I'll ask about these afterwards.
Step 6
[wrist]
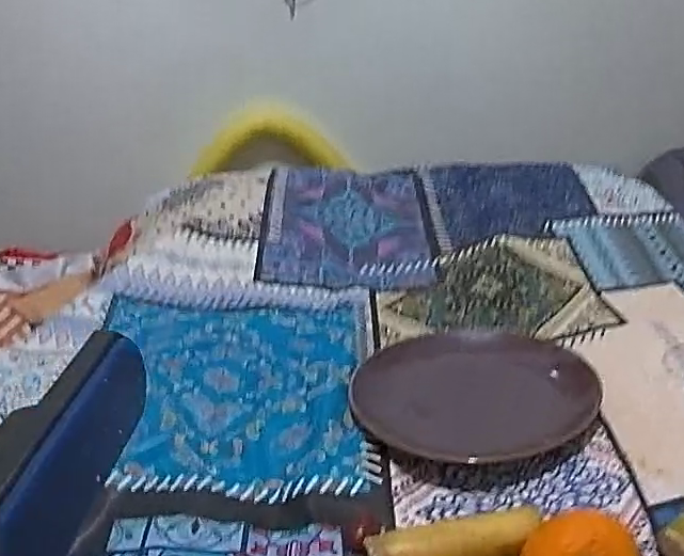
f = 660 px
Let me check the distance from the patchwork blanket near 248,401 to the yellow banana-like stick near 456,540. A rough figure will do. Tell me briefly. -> About 9 in.
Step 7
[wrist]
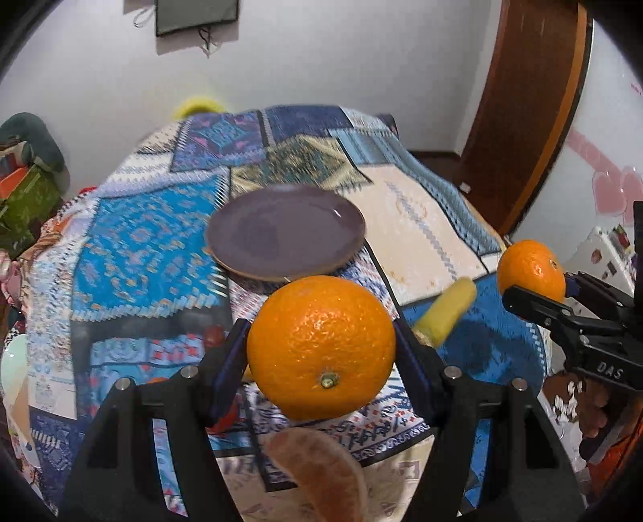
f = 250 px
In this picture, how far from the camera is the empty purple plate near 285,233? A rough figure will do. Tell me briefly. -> 12 in or so.
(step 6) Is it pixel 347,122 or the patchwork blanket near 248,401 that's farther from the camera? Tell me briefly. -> Pixel 347,122 sits farther back.
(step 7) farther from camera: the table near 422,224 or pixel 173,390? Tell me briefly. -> The table near 422,224 is the farther one.
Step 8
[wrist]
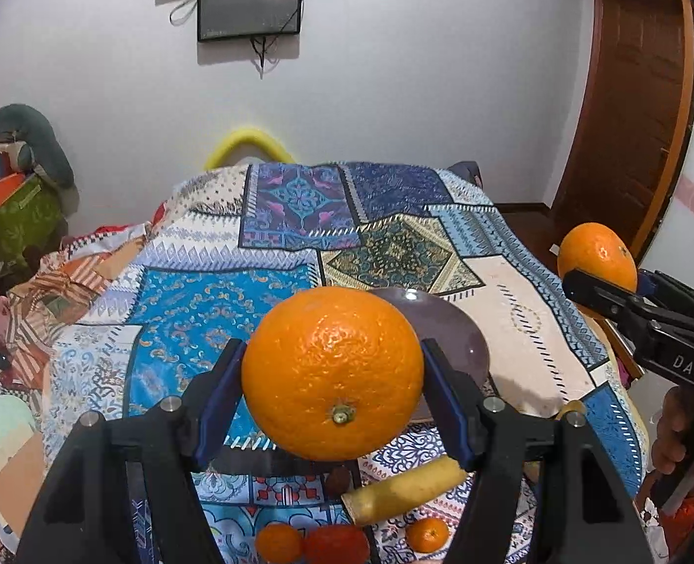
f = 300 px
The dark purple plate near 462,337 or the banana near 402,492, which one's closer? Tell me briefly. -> the banana
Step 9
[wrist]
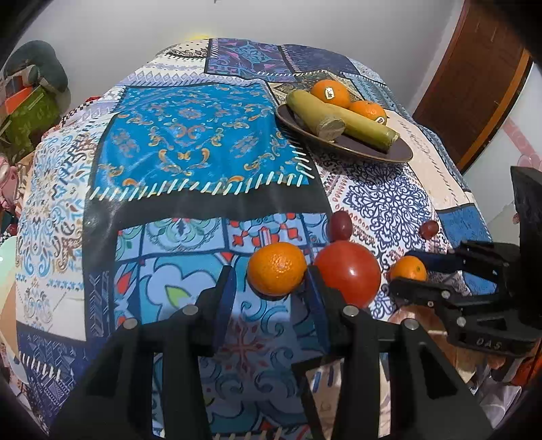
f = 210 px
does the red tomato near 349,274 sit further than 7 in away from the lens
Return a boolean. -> False
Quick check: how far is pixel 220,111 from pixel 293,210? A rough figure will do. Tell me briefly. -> Straight line: 6 in.
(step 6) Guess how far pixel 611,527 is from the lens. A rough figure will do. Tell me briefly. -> I'd say 13 in.
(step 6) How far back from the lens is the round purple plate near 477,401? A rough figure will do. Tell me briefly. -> That's 20 in.
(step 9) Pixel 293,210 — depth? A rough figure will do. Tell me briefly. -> Somewhere near 7 in.
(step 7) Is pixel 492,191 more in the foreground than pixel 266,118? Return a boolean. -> False
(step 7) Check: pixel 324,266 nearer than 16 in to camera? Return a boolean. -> True
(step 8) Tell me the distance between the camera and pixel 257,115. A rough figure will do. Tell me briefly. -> 42 in from the camera.
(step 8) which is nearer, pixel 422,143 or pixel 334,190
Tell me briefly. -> The nearer one is pixel 334,190.
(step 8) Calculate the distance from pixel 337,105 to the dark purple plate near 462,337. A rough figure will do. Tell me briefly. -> 46 in or so.
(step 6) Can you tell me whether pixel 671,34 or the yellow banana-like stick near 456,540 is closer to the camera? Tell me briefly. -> The nearer one is the yellow banana-like stick near 456,540.
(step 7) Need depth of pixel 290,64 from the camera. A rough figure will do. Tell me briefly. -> 39 in, roughly.
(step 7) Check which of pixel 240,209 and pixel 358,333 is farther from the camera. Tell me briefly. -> Pixel 240,209, I'd say.
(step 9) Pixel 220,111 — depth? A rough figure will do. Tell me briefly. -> 9 in.
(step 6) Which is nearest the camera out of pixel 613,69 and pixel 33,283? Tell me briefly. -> Should be pixel 33,283.
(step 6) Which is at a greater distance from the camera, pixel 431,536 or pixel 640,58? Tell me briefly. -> Pixel 640,58 is further away.
